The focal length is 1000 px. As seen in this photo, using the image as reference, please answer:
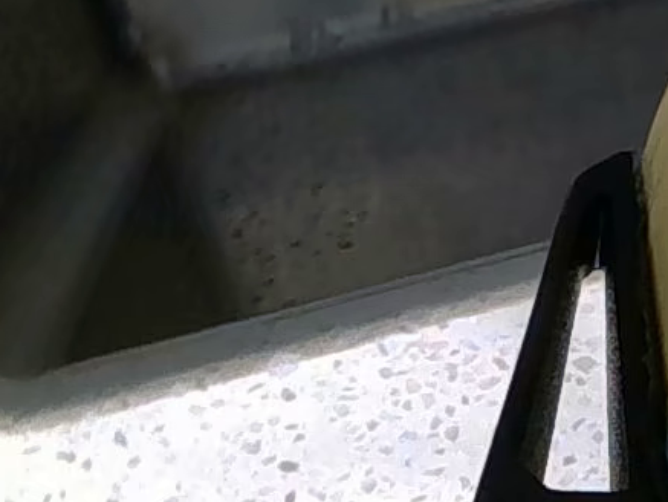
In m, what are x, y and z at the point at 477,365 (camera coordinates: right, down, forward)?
(0.032, 0.025, 0.214)

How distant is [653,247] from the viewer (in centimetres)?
10.4

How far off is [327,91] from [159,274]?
12.2 cm

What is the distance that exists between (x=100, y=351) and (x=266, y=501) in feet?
0.16

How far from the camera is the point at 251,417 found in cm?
21.3

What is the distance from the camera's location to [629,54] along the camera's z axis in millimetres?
322

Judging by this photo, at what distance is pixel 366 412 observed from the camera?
216mm

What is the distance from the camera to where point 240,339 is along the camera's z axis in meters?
0.22

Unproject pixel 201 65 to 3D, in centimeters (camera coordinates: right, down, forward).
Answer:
(-4.7, -6.9, 38.6)

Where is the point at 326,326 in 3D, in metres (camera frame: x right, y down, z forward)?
(0.000, 0.016, 0.214)

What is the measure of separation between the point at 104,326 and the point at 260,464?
0.05 m

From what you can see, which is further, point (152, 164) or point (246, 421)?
point (152, 164)

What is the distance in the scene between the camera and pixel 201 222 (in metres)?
0.28

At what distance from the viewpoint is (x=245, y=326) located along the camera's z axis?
0.726 feet

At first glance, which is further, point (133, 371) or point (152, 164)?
point (152, 164)

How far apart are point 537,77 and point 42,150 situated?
15.2 cm

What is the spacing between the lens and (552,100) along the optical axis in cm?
30.5

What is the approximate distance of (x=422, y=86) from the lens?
0.34 m

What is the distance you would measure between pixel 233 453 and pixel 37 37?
0.15 meters

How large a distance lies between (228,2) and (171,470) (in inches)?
8.36
